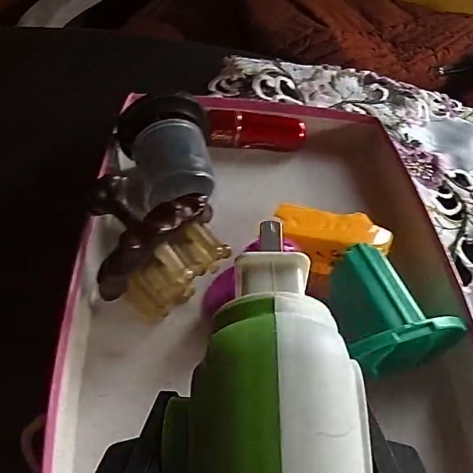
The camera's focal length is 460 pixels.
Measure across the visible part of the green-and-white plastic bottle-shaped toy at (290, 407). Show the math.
Real span ≈ 4.4 cm
Opposite edges: (164, 419), (367, 401)
Span in pixels = √((367 - 164)² + (419 - 401)²) = 204 px
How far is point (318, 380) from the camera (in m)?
0.086
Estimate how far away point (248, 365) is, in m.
0.088
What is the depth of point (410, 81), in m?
0.575
